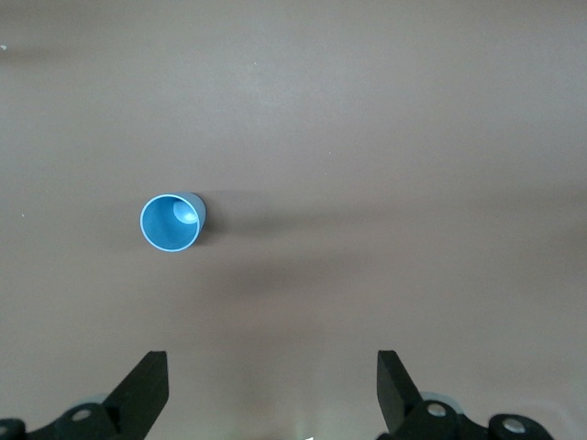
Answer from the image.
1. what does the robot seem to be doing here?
it looks like the open gripper is getting ready to pick up a blue cup.
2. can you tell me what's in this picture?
a blue cup stands on a plain greyish surface, with two black gripper fingers showing at the bottom edge.
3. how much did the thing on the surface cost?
can't tell from a photo
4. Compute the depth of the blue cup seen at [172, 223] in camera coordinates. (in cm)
56.0 cm
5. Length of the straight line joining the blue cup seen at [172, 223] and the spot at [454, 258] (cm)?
48.2 cm
